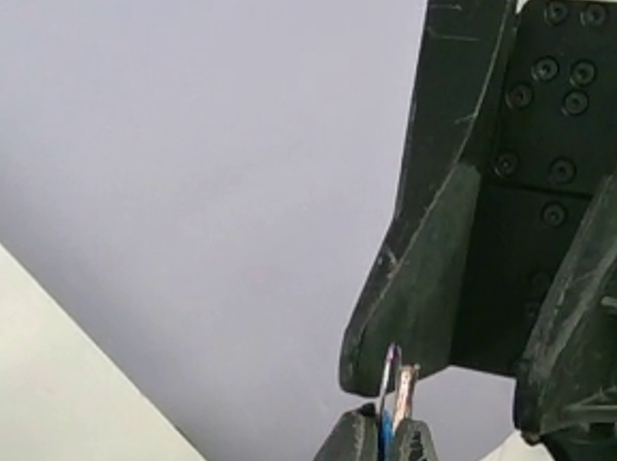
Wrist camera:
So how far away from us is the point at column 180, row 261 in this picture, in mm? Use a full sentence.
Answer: From the lens, the point at column 180, row 261 is about 822 millimetres away.
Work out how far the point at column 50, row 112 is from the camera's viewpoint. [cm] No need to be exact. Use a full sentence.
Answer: In this image, the depth of the point at column 50, row 112 is roughly 83 centimetres.
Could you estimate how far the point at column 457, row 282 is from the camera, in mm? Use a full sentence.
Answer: The estimated depth of the point at column 457, row 282 from the camera is 204 millimetres.
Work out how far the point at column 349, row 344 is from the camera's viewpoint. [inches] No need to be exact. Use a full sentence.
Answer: In this image, the depth of the point at column 349, row 344 is roughly 6 inches.
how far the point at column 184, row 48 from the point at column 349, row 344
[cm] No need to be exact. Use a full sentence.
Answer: The Euclidean distance from the point at column 184, row 48 to the point at column 349, row 344 measures 67 centimetres.
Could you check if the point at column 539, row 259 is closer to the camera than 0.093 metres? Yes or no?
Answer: no
